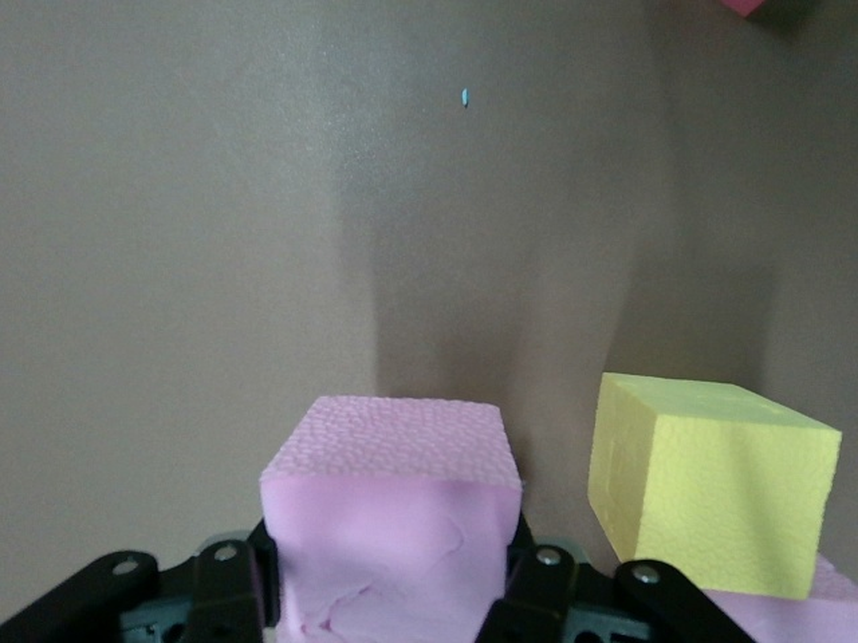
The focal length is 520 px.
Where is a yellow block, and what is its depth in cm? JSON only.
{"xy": [711, 476], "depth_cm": 16.8}
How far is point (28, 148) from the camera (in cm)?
22.4
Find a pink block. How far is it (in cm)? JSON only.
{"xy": [392, 496], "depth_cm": 11.4}
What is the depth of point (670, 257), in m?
0.217
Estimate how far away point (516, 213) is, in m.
0.217
